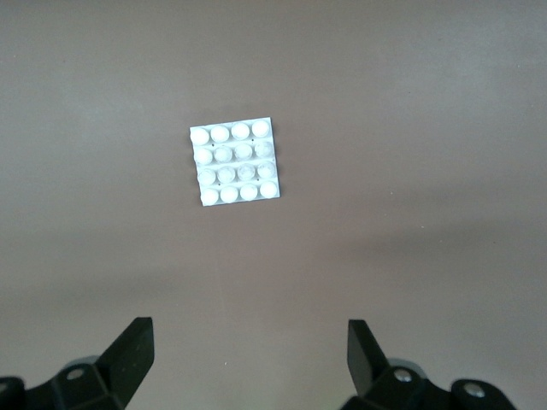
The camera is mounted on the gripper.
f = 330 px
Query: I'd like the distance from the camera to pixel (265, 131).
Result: 51.0 cm.
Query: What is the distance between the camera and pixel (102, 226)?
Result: 55.7 cm.
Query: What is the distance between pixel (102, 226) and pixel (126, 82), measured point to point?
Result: 24.1 cm.
